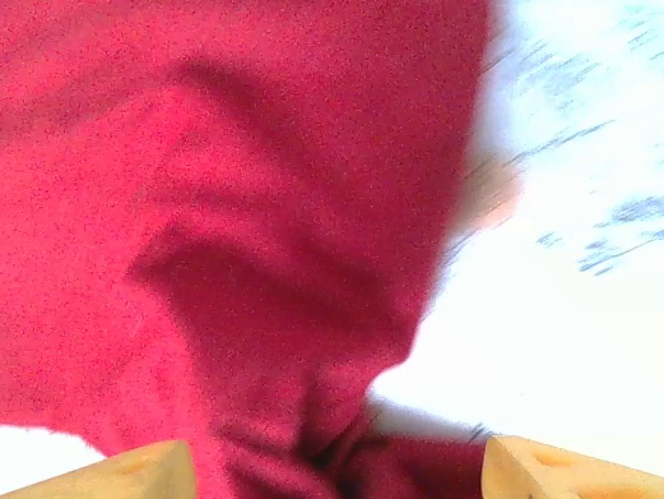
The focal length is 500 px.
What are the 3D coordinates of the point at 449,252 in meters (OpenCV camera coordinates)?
(0.041, 0.001, 0.173)

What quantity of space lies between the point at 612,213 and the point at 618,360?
0.153ft

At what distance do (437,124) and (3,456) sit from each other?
0.845 ft

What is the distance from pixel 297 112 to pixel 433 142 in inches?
1.89

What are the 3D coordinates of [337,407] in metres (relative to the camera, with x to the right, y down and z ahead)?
(0.002, 0.056, 0.173)

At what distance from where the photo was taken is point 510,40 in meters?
0.168

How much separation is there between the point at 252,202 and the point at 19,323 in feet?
0.490

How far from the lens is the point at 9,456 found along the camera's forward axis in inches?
9.46

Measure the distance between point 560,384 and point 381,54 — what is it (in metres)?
0.125

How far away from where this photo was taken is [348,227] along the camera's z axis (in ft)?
0.563

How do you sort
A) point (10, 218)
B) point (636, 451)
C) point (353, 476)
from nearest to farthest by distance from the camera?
1. point (636, 451)
2. point (353, 476)
3. point (10, 218)

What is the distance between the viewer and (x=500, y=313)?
0.168 meters

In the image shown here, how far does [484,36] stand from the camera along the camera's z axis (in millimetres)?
170

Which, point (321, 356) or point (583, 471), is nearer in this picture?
point (583, 471)

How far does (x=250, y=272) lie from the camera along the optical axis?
0.549ft

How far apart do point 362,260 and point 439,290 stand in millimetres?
29

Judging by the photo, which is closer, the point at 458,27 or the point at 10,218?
the point at 458,27

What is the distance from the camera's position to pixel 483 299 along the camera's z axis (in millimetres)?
169

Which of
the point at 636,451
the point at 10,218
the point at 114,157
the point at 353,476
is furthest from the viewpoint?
the point at 10,218

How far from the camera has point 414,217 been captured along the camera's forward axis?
0.172 m

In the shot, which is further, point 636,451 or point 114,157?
point 114,157

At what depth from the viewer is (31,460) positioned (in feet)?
0.775

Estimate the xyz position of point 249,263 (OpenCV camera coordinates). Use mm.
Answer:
(-28, 5, 168)
